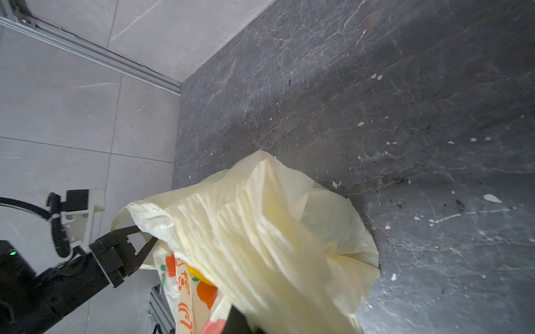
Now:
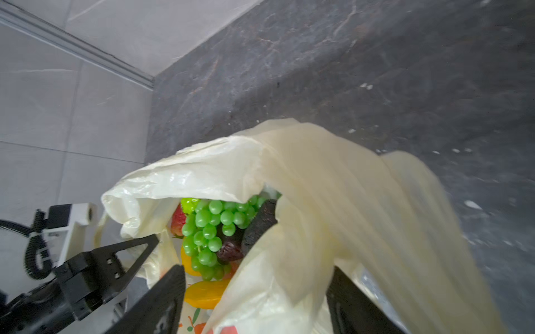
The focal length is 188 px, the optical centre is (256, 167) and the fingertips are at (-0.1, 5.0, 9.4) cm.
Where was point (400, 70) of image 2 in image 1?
[412, 57]
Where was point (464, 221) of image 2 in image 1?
[482, 216]
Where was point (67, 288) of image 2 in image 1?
[103, 261]
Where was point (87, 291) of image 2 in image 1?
[120, 264]
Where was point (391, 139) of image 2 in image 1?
[401, 130]
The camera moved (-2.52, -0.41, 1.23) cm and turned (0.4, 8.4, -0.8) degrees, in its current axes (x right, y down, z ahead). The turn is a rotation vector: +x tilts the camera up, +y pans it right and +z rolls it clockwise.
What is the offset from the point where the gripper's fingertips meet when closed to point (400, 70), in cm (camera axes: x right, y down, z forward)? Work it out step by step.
Same point in image 1: (412, 57)
Lens distortion: small
Corrected for the turn = (412, 57) rotated by (-0.4, -8.4, 0.8) degrees = (371, 71)
Parallax in x = 371 − 400 = -29 px
Pixels from centre = 371 − 256 = 115 px
Depth = (focal length × move right − pixels from centre × move ahead) / parallax = (188 × (-2.52) − 115 × 1.23) / (-29) = (-473.76 − 141.45) / (-29) = -615.21 / (-29) = 21.2 cm
Right of the camera ≈ 16.4 cm
Down from the camera ≈ -10.3 cm
Offset = (right, down, depth) − fingertips = (16.4, -10.3, 21.2) − (-0.1, 5.0, 9.4) = (16.5, -15.3, 11.8) cm
Would closing now pinch that exact spot? no
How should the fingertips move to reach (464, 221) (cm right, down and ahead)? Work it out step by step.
Same point in image 1: (482, 216)
Lens distortion: small
Corrected for the turn = (482, 216) rotated by (-0.4, -8.4, 0.8) degrees = (424, 213)
Parallax in x = 424 − 464 = -40 px
Pixels from centre = 424 − 256 = 168 px
Depth = (focal length × move right − pixels from centre × move ahead) / parallax = (188 × (-2.52) − 168 × 1.23) / (-40) = (-473.76 − 206.64) / (-40) = -680.4 / (-40) = 17.0 cm
Right of the camera ≈ 19.0 cm
Down from the camera ≈ 4.6 cm
Offset = (right, down, depth) − fingertips = (19.0, 4.6, 17.0) − (-0.1, 5.0, 9.4) = (19.1, -0.4, 7.6) cm
Would closing now pinch that exact spot? no
